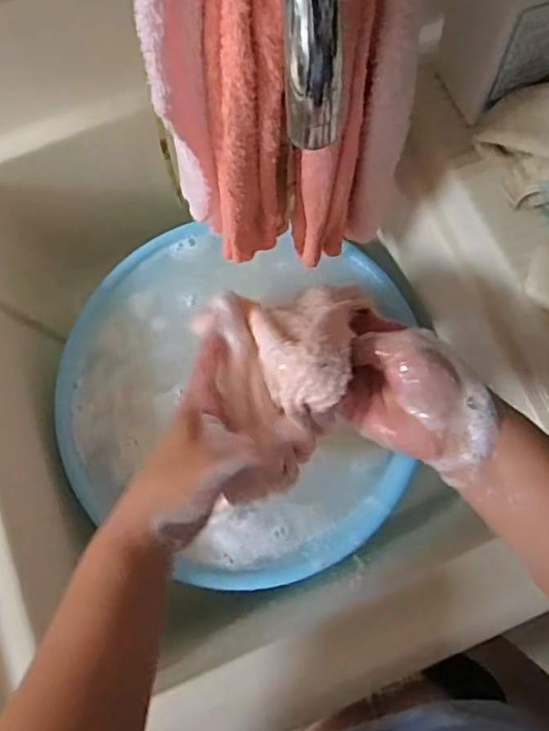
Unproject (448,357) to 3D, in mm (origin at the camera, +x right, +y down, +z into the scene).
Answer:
(104, -6, 364)

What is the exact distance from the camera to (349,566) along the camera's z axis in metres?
0.57

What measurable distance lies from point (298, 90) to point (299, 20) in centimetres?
2.7

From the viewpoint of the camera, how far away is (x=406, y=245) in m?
0.59

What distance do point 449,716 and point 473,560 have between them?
0.11 meters

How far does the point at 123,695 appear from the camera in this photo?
34.0cm

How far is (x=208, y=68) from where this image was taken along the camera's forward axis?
11.87 inches

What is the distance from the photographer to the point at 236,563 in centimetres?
55.8

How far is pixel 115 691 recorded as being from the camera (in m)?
0.34

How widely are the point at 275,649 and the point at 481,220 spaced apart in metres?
0.36

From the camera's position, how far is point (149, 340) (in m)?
0.60

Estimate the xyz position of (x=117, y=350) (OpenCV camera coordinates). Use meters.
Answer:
(-0.151, -0.018, 0.602)

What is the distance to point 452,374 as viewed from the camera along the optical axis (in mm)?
360

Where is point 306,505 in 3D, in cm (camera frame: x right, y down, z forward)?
(3.1, 12.4, 57.0)

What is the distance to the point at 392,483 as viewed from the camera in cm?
56.5
